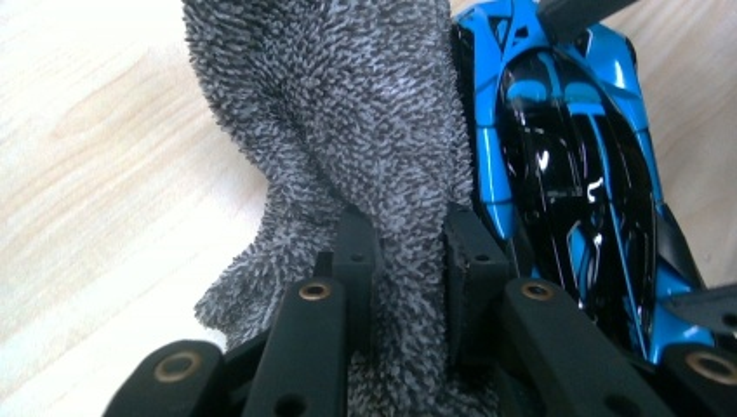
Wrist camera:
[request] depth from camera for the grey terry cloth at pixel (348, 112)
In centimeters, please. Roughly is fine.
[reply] Somewhere near 8cm.
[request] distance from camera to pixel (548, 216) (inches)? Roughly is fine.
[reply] 4in.
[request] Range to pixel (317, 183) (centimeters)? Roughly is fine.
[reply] Somewhere near 9cm.
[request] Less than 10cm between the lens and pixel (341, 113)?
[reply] yes
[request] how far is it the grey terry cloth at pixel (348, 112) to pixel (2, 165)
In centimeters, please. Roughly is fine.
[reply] About 12cm apart.
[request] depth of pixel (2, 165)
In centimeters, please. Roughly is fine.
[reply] Estimated at 12cm.
